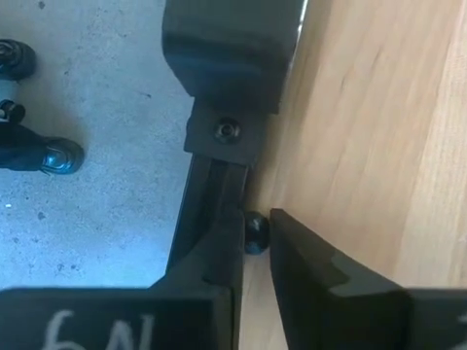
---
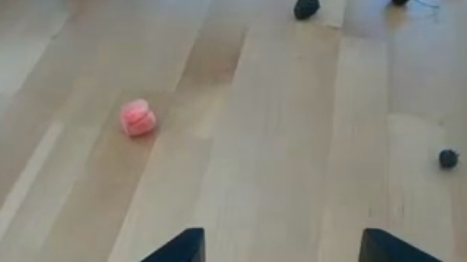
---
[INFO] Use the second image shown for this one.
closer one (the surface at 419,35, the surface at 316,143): The surface at 316,143
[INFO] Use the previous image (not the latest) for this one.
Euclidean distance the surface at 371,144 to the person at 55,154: 623 mm
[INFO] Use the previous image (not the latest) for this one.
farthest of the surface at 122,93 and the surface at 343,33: The surface at 122,93
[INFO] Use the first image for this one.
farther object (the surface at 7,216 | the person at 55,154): The surface at 7,216
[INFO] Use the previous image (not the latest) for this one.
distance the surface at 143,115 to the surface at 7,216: 377 mm
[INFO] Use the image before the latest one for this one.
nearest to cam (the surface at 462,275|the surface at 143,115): The surface at 462,275
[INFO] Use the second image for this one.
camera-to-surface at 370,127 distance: 404 mm
